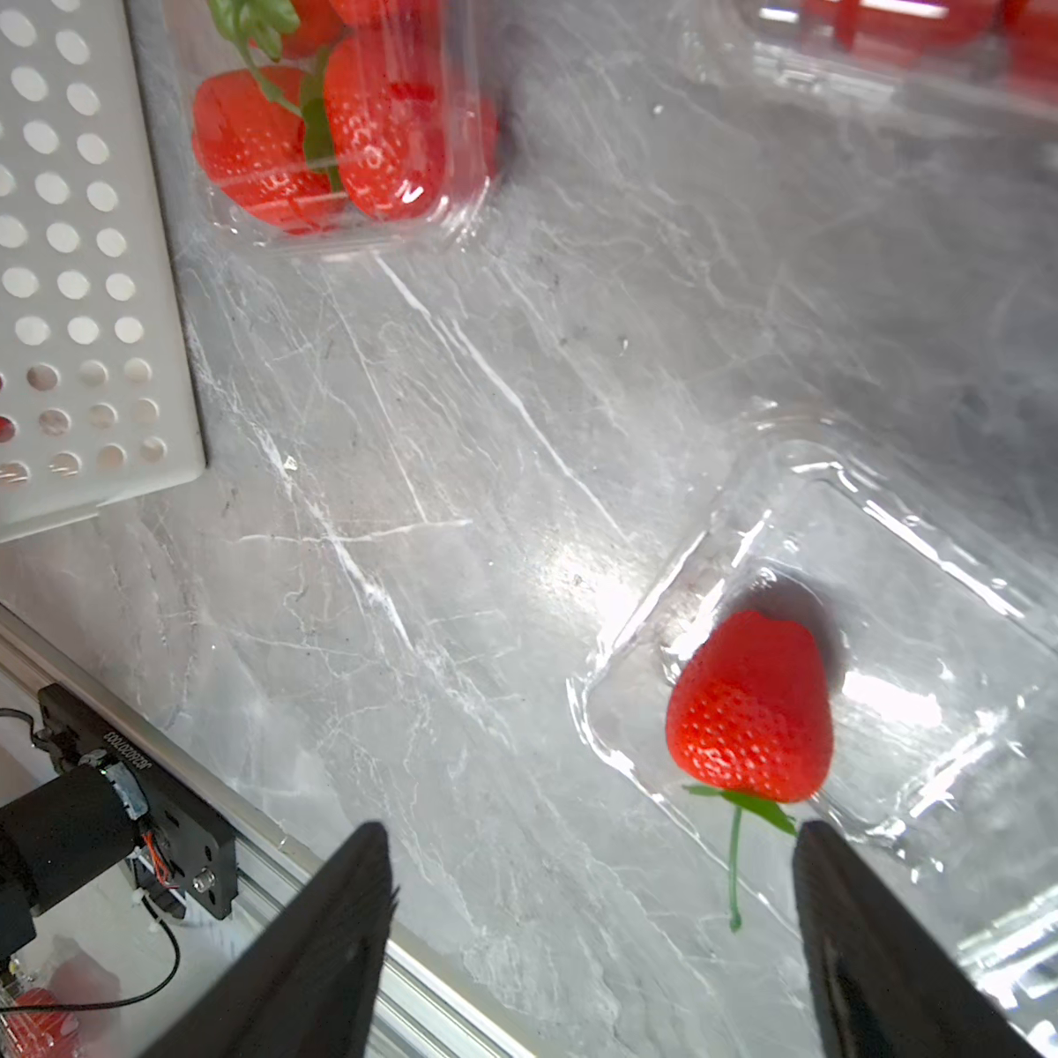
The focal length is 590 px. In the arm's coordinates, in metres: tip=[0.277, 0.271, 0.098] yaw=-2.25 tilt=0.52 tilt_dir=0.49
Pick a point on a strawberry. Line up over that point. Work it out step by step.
Strawberry: at (748, 729)
Where the gripper would land: (703, 689)
Offset right in the image ≈ 0.012 m
Offset up in the image ≈ -0.006 m
Image right, in the arm's axes = (cos(yaw), sin(yaw)) = (cos(-2.25), sin(-2.25)) = (-0.628, -0.778)
Image up, in the arm's axes = (-sin(yaw), cos(yaw)) = (0.778, -0.628)
Move = offset right × image right + offset up × image up = 0.012 × (-0.628, -0.778) + (-0.006) × (0.778, -0.628) = (-0.012, -0.006) m
Goal = tip + move = (0.277, 0.271) + (-0.012, -0.006) = (0.265, 0.265) m
Length of the move = √((-0.012)² + (-0.006)²) = 0.013 m
Lined up before the move (within 0.02 m)? 0.013 < 0.02, so yes
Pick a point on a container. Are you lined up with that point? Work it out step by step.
Container: at (338, 97)
Where the gripper would land: (703, 689)
Offset right in the image ≈ -0.091 m
Offset up in the image ≈ 0.124 m
Image right, in the arm's axes = (cos(yaw), sin(yaw)) = (cos(-2.25), sin(-2.25)) = (-0.628, -0.778)
Image up, in the arm's axes = (-sin(yaw), cos(yaw)) = (0.778, -0.628)
Move = offset right × image right + offset up × image up = -0.091 × (-0.628, -0.778) + 0.124 × (0.778, -0.628) = (0.154, -0.007) m
Goal = tip + move = (0.277, 0.271) + (0.154, -0.007) = (0.431, 0.264) m
Length of the move = √(0.154² + (-0.007)²) = 0.154 m
Lined up (within 0.02 m)? 0.154 ≥ 0.02, so no
